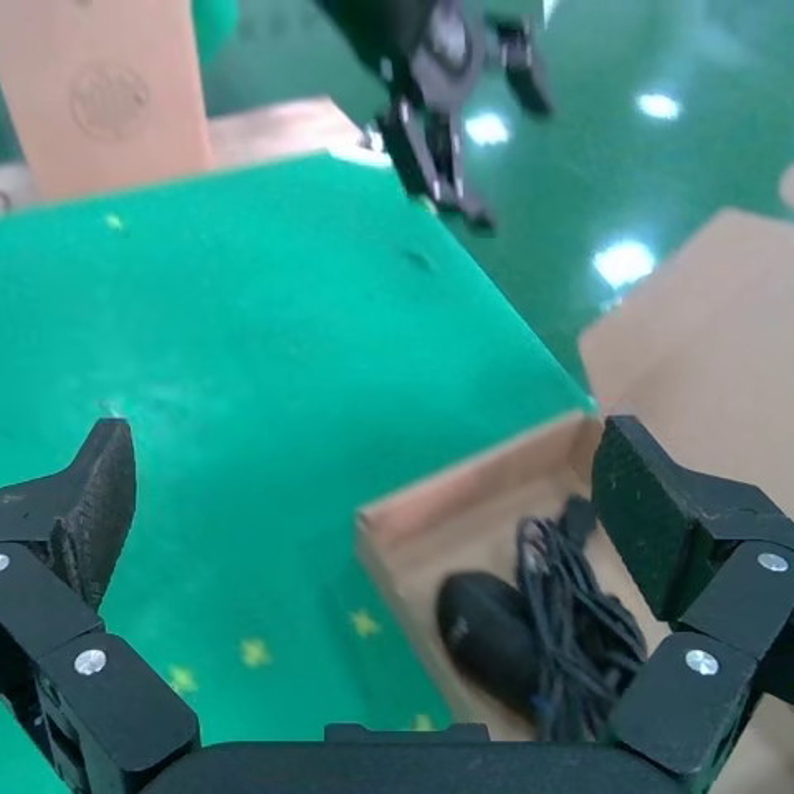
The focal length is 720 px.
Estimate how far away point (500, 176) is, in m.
1.625
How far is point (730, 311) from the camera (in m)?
0.448
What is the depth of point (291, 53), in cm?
206.6
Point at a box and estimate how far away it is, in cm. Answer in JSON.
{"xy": [96, 65], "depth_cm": 133.1}
